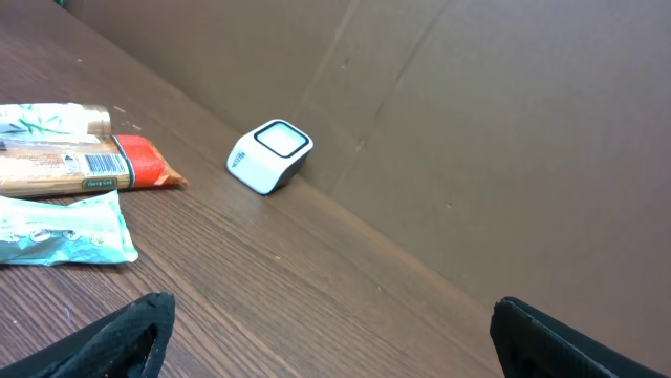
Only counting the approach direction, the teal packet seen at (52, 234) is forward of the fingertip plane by 15 cm.
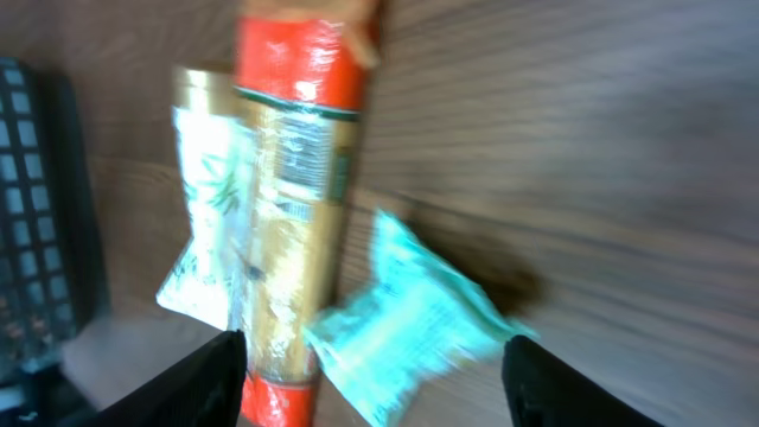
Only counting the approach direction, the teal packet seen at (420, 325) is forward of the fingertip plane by 7 cm.
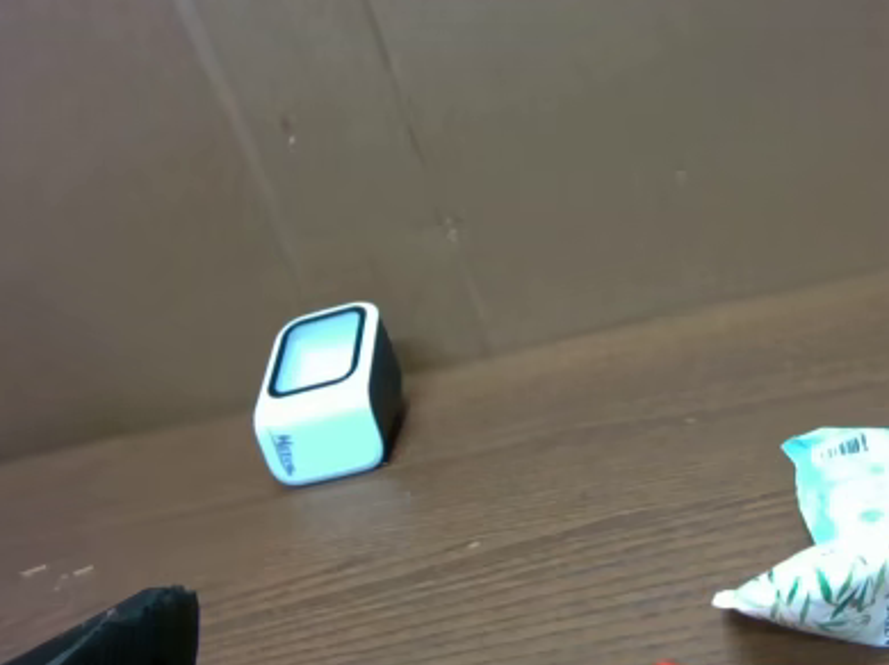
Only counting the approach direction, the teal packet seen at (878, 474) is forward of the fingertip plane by 22 cm.
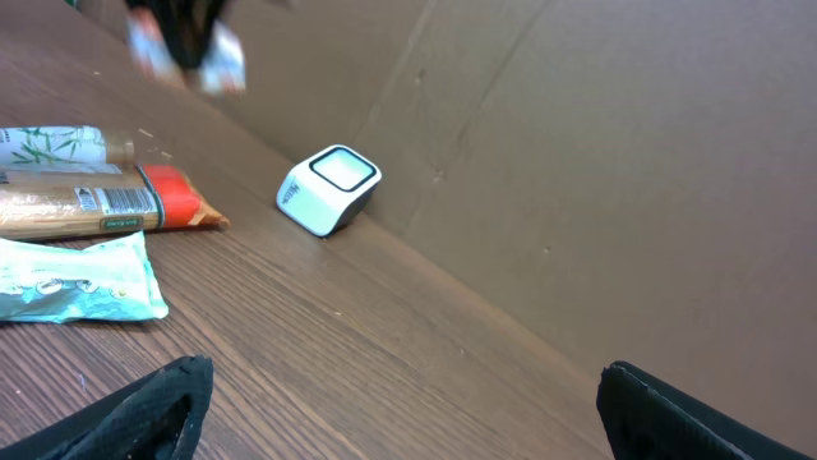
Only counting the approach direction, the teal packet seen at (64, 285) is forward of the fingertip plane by 15 cm.
